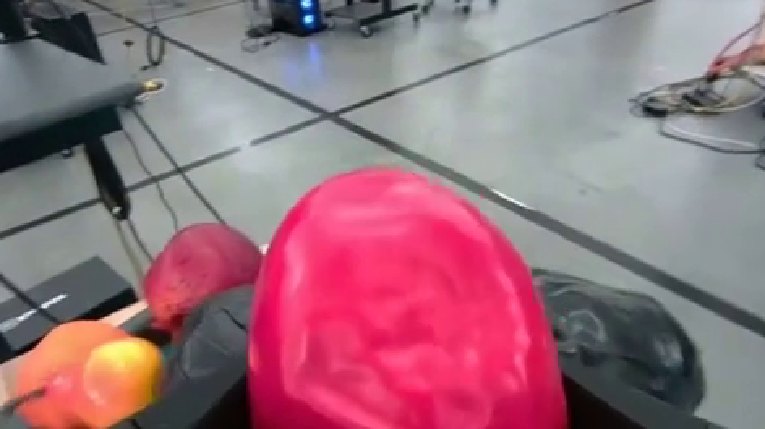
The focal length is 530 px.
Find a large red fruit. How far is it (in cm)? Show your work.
Pixel: (397, 365)
Endpoints: (248, 370), (559, 370)
Apparent size = 559 - 248 = 311 px
Real size ≈ 4.8 cm
Depth = focal length · real size / apparent size = 530 · 4.8 / 311 = 8.2 cm
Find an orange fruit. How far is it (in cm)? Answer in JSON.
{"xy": [89, 381], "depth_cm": 15.5}
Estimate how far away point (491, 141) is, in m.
2.69
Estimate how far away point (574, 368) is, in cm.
9.5
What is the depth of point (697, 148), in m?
2.41
